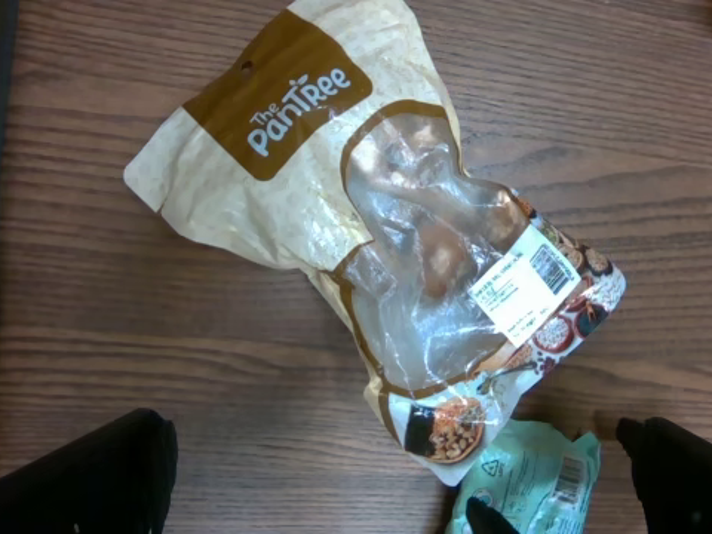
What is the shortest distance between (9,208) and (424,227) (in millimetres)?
195

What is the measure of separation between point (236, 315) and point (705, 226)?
276mm

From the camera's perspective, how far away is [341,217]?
0.206 metres

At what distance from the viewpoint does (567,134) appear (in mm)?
260

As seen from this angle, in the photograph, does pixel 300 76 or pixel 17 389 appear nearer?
pixel 300 76

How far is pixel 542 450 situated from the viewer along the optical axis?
0.252 meters

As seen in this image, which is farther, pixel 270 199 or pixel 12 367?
pixel 12 367

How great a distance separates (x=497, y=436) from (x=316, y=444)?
0.097 meters

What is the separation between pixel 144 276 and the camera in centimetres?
24.8

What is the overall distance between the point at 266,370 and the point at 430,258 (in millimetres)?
104

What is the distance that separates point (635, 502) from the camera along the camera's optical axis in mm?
281

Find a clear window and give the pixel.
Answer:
(371, 223)

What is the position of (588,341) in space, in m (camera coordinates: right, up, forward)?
(0.136, -0.044, 0.270)

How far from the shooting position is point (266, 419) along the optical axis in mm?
258

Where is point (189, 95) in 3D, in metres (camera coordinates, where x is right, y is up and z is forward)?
(-0.081, 0.084, 0.243)

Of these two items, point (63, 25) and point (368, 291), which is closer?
point (368, 291)

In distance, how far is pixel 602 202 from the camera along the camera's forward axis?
26.5 cm

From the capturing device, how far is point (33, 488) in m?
0.068
